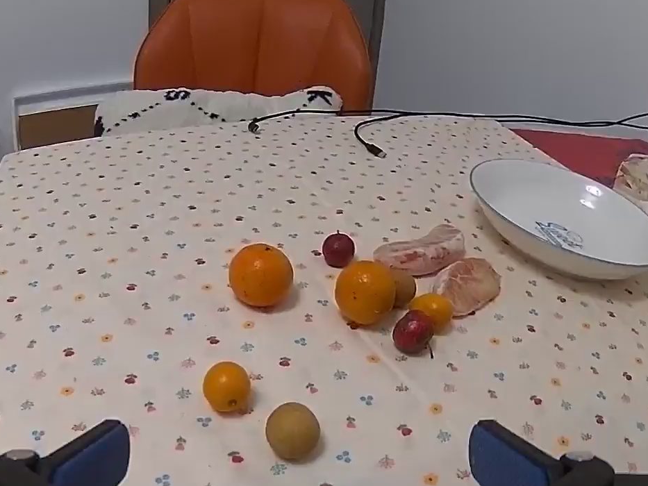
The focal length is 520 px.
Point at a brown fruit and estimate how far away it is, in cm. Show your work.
Pixel: (292, 431)
Endpoints: (272, 411), (314, 453)
Apparent span = sqrt((314 - 272)^2 + (453 - 411)^2) = 59 px
Actual span: about 2.9 cm
Distance from the camera = focal length * actual span / apparent span = 520 * 2.9 / 59 = 25.6 cm
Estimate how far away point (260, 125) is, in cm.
63.7
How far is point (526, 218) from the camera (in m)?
0.473
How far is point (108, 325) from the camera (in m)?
0.312
